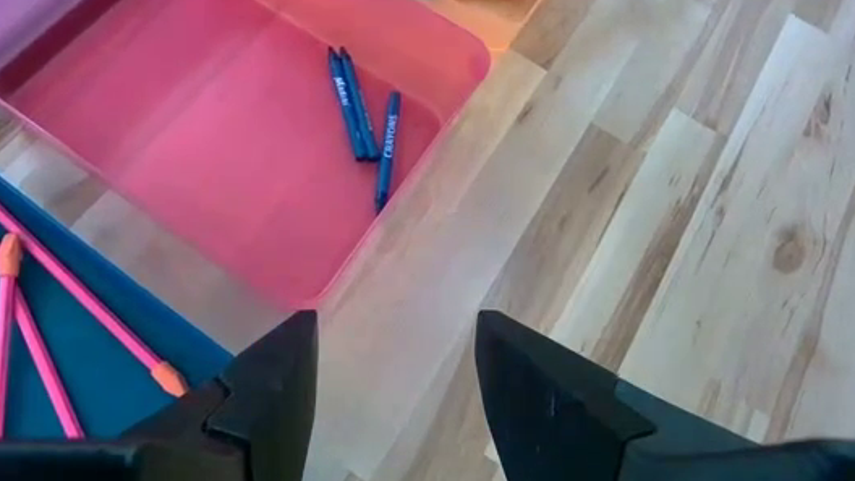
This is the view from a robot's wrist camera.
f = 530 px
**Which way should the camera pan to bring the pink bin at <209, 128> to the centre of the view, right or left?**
left

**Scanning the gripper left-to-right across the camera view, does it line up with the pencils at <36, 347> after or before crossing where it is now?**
before

